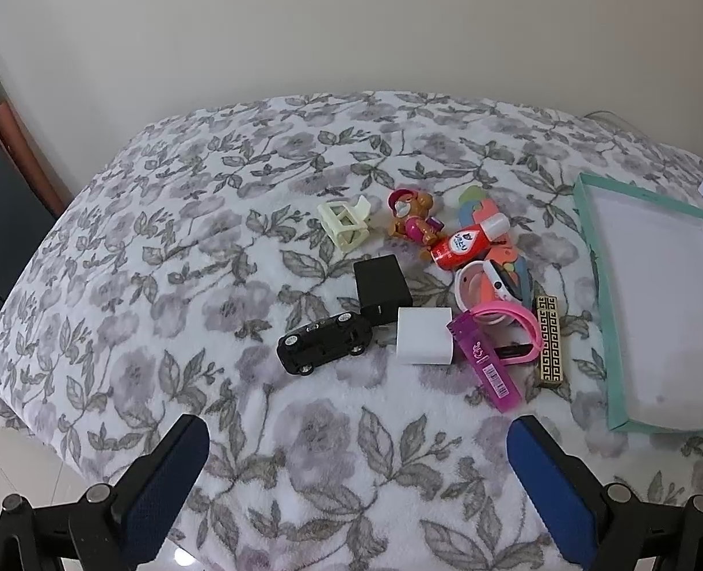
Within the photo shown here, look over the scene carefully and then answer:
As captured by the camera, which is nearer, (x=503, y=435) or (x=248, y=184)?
(x=503, y=435)

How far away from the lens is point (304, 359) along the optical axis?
0.266 meters

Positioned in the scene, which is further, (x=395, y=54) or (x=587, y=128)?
(x=395, y=54)

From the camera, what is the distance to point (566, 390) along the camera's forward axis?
0.233 m

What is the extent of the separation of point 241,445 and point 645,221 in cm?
49.8

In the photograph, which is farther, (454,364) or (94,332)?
(94,332)

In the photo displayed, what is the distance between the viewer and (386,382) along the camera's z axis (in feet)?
0.860

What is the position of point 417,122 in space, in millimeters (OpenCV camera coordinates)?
(98, -247, 486)

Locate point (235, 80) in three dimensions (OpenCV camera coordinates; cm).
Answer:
(-24.9, -44.7, 64.4)

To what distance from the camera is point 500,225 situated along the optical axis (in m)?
0.283

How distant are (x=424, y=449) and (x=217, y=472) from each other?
0.160 metres

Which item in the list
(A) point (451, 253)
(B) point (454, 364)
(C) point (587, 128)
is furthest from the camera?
(C) point (587, 128)

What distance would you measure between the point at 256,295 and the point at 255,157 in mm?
262

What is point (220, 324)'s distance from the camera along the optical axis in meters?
0.318

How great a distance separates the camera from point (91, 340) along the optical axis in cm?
33.3

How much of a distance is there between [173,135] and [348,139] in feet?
1.340

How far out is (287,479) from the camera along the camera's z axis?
22.5 centimetres

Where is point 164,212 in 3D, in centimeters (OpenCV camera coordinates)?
(-26.8, -11.0, 45.2)

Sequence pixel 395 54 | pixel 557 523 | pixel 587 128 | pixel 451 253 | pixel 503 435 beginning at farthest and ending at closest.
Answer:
pixel 395 54
pixel 587 128
pixel 451 253
pixel 503 435
pixel 557 523

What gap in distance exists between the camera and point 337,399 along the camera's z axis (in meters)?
0.258

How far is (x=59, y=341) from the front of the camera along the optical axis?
34.3 centimetres

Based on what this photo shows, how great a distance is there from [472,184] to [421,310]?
0.201 meters

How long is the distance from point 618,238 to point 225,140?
1.955 ft
